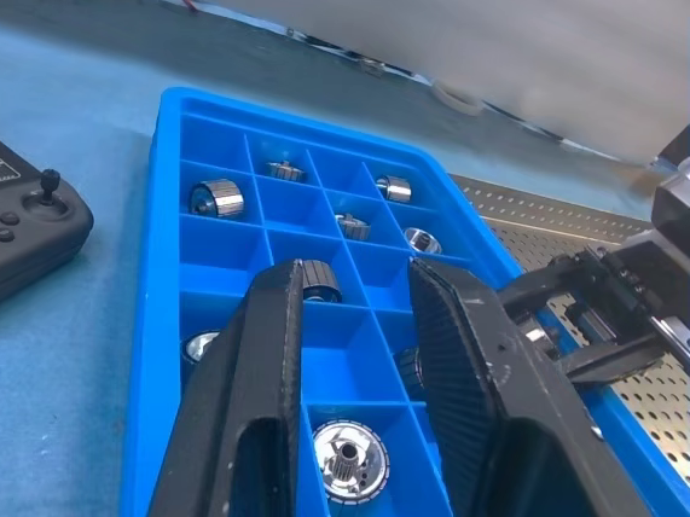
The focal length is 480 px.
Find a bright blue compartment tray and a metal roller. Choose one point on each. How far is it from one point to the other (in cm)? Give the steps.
Bright blue compartment tray: pixel (202, 262), depth ≈ 26.7 cm
Metal roller: pixel (215, 198), depth ≈ 27.7 cm
Difference across the image ≈ 3.7 cm
Depth difference = 27.7 - 26.7 = 1.0 cm
Straight-line distance = sqrt(difference across the image^2 + depth difference^2) = sqrt(3.7^2 + 1.0^2) = 3.8 cm
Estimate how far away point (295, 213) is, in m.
0.328
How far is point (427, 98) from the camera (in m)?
0.741
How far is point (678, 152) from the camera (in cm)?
99.9
